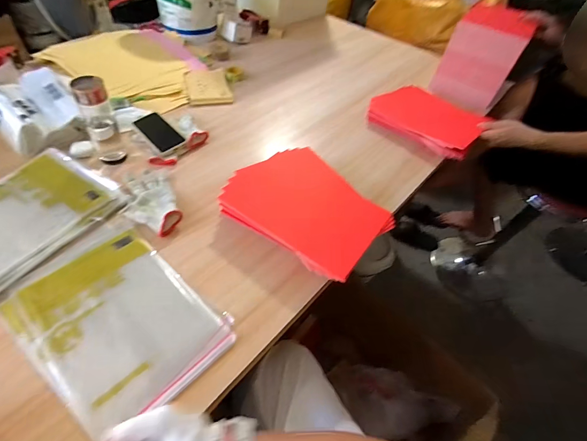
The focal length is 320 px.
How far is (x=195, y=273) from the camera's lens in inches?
22.68

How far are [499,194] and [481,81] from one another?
0.562 m

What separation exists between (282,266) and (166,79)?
77.7 centimetres

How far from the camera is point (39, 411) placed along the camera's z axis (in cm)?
40.4

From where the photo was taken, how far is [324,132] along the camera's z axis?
0.953 metres

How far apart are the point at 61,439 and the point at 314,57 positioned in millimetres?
1316

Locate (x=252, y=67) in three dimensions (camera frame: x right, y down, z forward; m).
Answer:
(-0.147, -0.542, 1.130)

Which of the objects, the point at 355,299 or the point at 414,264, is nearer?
the point at 355,299

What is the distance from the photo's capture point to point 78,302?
0.512 metres

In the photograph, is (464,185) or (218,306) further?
(464,185)

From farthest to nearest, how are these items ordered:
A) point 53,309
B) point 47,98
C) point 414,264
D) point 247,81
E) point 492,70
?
point 414,264
point 492,70
point 247,81
point 47,98
point 53,309

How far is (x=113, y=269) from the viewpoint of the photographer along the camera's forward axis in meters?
0.559

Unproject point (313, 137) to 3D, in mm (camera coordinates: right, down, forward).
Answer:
(56, -240, 933)

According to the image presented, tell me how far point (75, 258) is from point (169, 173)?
0.889ft

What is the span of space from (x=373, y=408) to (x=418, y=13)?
184.3 centimetres

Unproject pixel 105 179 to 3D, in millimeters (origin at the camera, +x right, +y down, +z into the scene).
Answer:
(-417, -91, 677)

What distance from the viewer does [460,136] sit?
91.4 cm

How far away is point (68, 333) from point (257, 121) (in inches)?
27.23

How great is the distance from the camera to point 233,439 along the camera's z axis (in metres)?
0.348

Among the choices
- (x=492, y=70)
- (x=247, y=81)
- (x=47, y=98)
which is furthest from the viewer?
(x=492, y=70)

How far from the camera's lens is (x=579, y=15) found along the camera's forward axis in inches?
53.78

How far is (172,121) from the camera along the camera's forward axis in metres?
0.846

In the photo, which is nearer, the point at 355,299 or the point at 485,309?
the point at 355,299
